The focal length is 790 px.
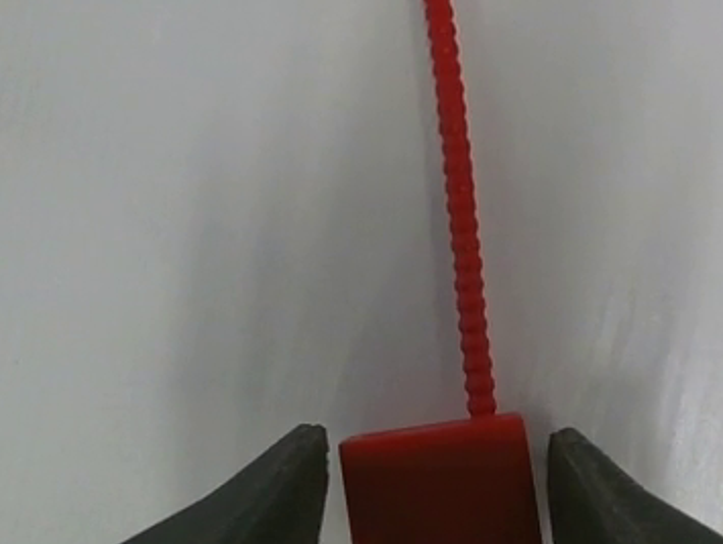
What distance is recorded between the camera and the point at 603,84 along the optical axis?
0.15 m

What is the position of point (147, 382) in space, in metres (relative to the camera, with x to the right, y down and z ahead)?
(-0.042, 0.022, 0.160)

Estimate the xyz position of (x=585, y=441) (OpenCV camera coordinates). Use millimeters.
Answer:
(39, 29, 131)

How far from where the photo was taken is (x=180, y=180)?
0.533ft

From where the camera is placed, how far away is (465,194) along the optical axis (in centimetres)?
14.6

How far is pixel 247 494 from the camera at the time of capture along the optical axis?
109mm

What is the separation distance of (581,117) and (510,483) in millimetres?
70

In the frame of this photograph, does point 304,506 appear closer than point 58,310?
Yes

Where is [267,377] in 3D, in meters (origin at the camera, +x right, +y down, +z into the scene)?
(-0.018, 0.021, 0.155)

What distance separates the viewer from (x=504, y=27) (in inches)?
6.04

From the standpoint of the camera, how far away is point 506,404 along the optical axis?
146 mm

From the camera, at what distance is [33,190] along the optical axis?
0.17 m

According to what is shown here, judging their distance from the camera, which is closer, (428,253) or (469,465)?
(469,465)

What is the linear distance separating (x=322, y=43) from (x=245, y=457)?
0.08 meters

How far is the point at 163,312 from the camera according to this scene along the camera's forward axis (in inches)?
6.32

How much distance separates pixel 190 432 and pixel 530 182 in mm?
82

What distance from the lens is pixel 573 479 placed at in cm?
12.0

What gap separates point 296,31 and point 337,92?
15mm

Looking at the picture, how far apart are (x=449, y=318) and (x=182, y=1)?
82 mm

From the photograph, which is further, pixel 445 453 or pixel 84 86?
pixel 84 86

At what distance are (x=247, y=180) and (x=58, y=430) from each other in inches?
2.46
